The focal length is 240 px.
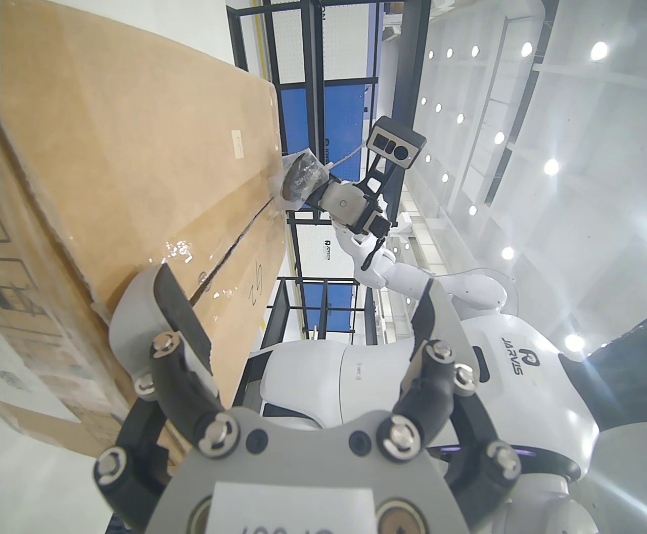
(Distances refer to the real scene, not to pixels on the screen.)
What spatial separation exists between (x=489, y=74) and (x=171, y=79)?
5.733 metres

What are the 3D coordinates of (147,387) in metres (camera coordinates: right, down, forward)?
(-0.053, 0.038, 0.076)

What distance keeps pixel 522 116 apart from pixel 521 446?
17.183 ft

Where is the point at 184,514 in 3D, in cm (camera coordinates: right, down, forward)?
(-2.5, 5.0, 4.5)

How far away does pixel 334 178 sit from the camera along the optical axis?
0.308m

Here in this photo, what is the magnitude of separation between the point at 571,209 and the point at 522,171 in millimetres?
979

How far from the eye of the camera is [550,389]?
0.355 m

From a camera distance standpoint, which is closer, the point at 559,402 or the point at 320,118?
the point at 559,402

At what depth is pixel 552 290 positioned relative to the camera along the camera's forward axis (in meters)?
3.377

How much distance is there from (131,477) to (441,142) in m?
6.312

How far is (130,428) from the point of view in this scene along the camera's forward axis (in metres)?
0.070

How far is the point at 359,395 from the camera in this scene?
1.606ft

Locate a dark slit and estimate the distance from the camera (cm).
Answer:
(236, 244), 20.2 cm

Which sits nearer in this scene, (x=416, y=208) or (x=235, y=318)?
(x=235, y=318)

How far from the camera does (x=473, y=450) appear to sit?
2.47 inches

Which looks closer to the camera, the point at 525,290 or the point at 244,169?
the point at 244,169

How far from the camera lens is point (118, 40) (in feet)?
0.250

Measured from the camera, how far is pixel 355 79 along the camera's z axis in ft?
7.746
